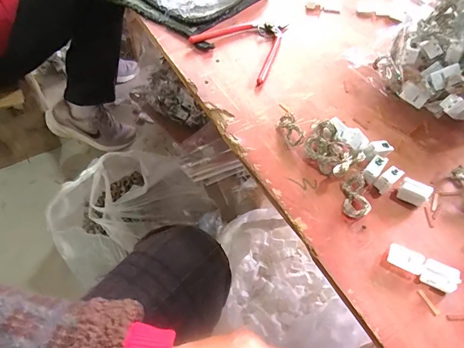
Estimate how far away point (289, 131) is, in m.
0.37
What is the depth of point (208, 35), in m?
0.46
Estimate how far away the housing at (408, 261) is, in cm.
29.6
